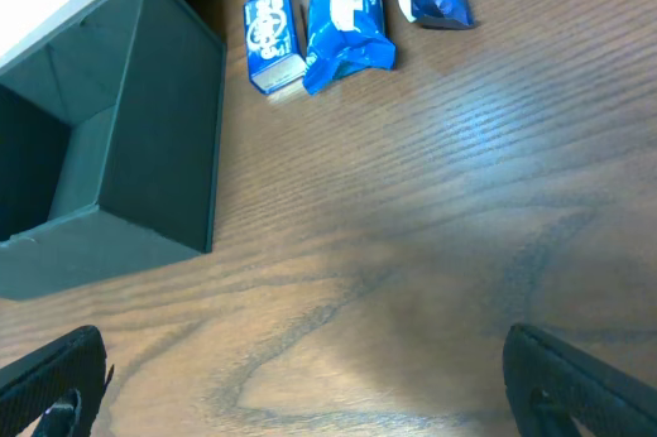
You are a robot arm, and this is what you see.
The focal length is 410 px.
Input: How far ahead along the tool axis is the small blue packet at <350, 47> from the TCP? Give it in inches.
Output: Approx. 6.7 inches
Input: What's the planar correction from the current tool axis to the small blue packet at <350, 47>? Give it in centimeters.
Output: Right: 2.8 centimeters, up: 5.8 centimeters
